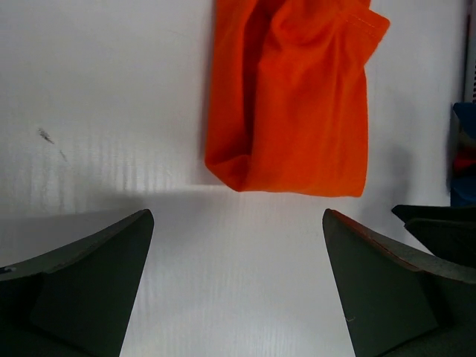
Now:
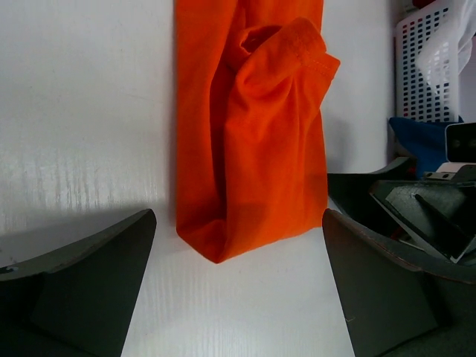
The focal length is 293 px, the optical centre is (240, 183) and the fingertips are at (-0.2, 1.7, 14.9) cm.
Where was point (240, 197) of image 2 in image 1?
[266, 133]
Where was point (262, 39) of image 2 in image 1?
out of view
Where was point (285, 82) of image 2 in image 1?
[325, 34]
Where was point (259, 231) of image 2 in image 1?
[283, 170]
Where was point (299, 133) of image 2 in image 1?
[336, 86]
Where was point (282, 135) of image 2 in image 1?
[318, 85]
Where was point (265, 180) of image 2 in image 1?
[295, 123]
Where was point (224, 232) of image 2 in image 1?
[248, 165]
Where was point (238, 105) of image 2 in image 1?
[272, 47]
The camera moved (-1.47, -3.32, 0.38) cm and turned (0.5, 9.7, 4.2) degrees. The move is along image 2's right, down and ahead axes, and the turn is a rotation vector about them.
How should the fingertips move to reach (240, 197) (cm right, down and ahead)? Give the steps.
In image 1: (266, 133)
Lens distortion: small
Without the rotation = (266, 133) rotated by (-0.5, -9.7, -4.2) degrees = (213, 136)
Parallax in y = 136 − 197 = -61 px
Pixels from centre = 136 − 183 = -47 px
Depth = (focal length × move down − pixels from centre × move ahead) ÷ parallax = (293 × (-3.32) − (-47) × 0.38) ÷ (-61) = (-972.76 − (-17.86)) ÷ (-61) = -954.9 ÷ (-61) = 15.7 cm
Right of the camera = (x − centre x) × depth ÷ focal length = (240 − 240) × 15.7 ÷ 293 = 0.0 cm
Down from the camera = (y − centre y) × depth ÷ focal length = (197 − 183) × 15.7 ÷ 293 = 0.8 cm
Offset = (right, down, depth) − fingertips = (0.0, 0.8, 15.7) − (-0.2, 1.7, 14.9) = (0.2, -0.9, 0.8) cm
Between the fingers? maybe
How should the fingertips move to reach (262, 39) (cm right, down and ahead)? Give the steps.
In image 1: out of view, so can't triangulate
Depth by eye ≈ 17.4 cm
Right of the camera = (x − centre x) × depth ÷ focal length = (262 − 240) × 17.4 ÷ 293 = 1.3 cm
Down from the camera = (y − centre y) × depth ÷ focal length = (39 − 183) × 17.4 ÷ 293 = -8.6 cm
Offset = (right, down, depth) − fingertips = (1.3, -8.6, 17.4) − (-0.2, 1.7, 14.9) = (1.5, -10.3, 2.5) cm
Between the fingers? no
